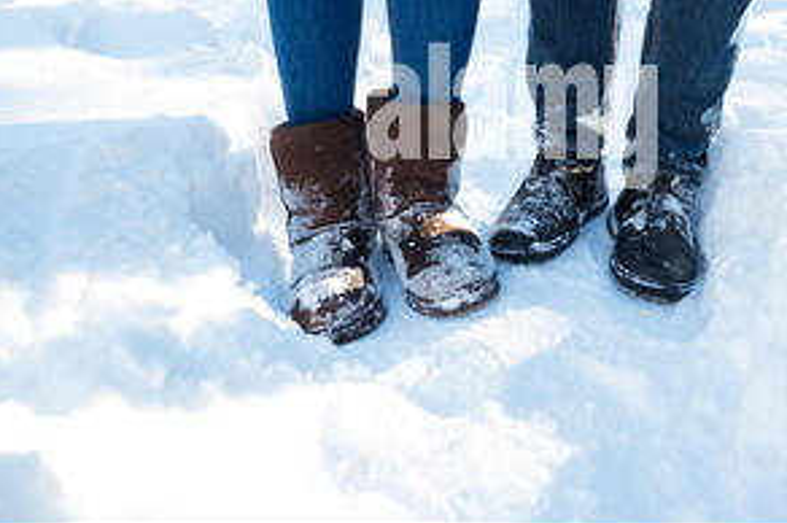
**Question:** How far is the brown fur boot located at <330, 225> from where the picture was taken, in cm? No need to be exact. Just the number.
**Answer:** 106

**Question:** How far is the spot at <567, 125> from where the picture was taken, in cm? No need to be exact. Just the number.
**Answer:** 120

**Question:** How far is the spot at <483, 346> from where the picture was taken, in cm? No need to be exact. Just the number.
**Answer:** 97

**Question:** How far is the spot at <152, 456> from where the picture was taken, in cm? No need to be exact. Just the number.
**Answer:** 75

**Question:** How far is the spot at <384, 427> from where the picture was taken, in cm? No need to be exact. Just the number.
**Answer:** 84

